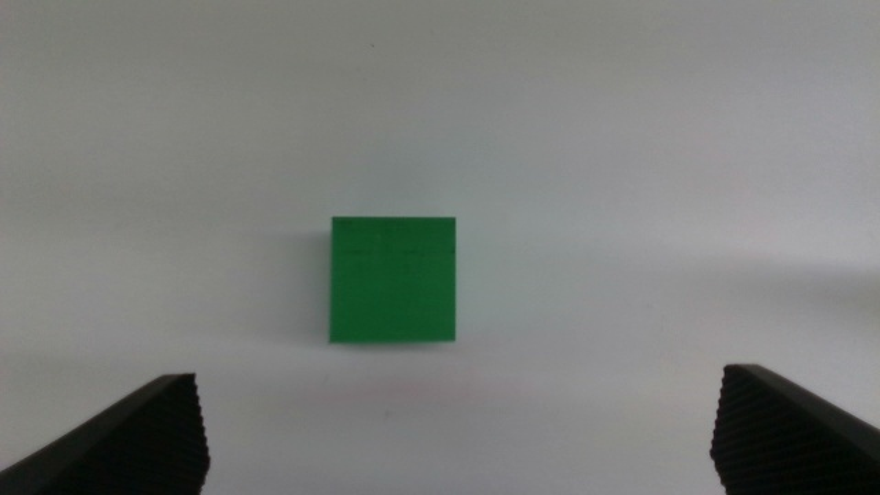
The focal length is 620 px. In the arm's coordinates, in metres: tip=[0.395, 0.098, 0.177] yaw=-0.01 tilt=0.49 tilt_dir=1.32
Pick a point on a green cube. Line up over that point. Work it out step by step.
Green cube: at (392, 300)
Going straight down, the gripper lands at: (408, 365)
Error right in the picture ≈ -0.009 m
Error up in the picture ≈ 0.028 m
Picture right, in the arm's axes = (cos(yaw), sin(yaw)) = (cos(-0.01), sin(-0.01)) = (1.000, -0.010)
Picture up, in the arm's axes = (-sin(yaw), cos(yaw)) = (0.010, 1.000)
Move = error right × picture right + error up × picture up = -0.009 × (1.000, -0.010) + 0.028 × (0.010, 1.000) = (-0.009, 0.028) m
Target = tip + move = (0.395, 0.098) + (-0.009, 0.028) = (0.386, 0.126) m
Length of the move = √((-0.009)² + 0.028²) = 0.029 m
Lined up before moving (within 0.02 m)? 0.029 ≥ 0.02, so no
